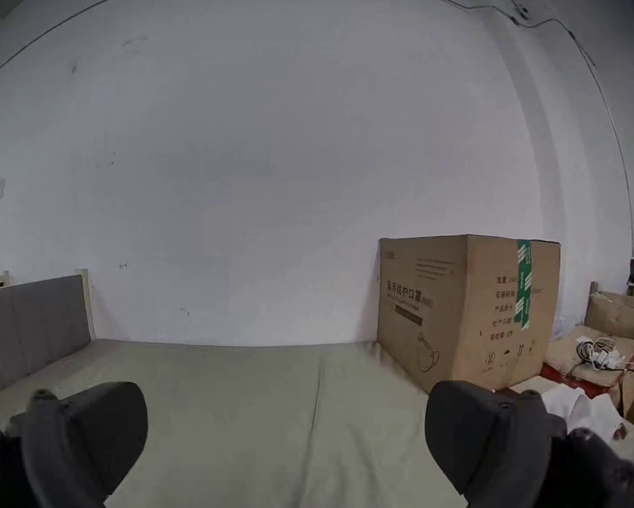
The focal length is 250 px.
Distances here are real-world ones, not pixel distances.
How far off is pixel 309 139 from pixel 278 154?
0.162 metres

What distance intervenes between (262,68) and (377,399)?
5.000 feet

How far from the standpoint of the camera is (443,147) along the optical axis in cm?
122.4

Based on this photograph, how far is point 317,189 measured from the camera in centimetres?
112.5

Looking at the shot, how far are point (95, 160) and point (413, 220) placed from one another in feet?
5.614

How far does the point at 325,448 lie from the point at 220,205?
1004 millimetres

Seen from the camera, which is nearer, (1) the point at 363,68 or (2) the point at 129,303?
(2) the point at 129,303

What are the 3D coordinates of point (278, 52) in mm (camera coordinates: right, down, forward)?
(-165, -1092, 1068)

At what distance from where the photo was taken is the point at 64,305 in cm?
72.8

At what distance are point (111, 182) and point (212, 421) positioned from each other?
120.6 cm

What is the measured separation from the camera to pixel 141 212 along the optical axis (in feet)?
3.245

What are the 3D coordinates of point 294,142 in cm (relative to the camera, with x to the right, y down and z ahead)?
(-9.5, -52.3, 110.0)

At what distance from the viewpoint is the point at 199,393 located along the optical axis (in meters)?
0.644

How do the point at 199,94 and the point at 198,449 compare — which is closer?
the point at 198,449

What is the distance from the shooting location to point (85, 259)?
931 millimetres

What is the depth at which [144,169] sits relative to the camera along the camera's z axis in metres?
0.982

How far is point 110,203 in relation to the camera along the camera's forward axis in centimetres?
95.4

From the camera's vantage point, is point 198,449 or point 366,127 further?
point 366,127

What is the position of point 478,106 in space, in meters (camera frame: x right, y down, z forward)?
(1.094, -0.969, 1.267)

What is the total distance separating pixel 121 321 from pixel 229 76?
1.388 m

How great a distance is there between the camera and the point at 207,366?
0.842m
